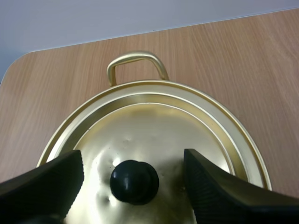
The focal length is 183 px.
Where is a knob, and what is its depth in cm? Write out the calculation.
Position in the image: (133, 181)
Opposite edges: (129, 203), (139, 162)
Size in the image = sqrt((139 - 129)^2 + (203 - 162)^2) = 42 px
Real size: about 2.4 cm
Depth = focal length * real size / size in the image = 183 * 2.4 / 42 = 10.5 cm
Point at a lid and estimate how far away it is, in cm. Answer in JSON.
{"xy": [153, 119], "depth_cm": 14.9}
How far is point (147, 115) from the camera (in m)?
0.15
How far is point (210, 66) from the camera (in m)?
0.24
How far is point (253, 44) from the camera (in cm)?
24.1
